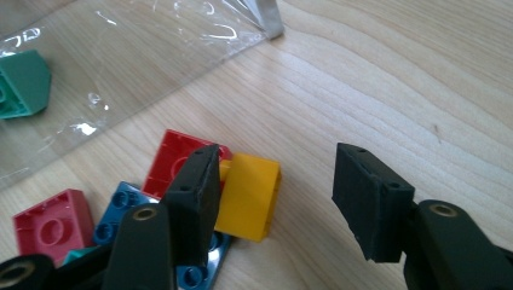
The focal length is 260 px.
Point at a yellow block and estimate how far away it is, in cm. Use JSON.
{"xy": [253, 175], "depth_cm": 10.4}
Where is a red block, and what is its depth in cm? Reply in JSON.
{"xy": [53, 226], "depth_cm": 13.2}
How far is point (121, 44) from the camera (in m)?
0.167
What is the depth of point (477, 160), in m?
0.123
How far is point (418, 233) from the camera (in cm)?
6.3
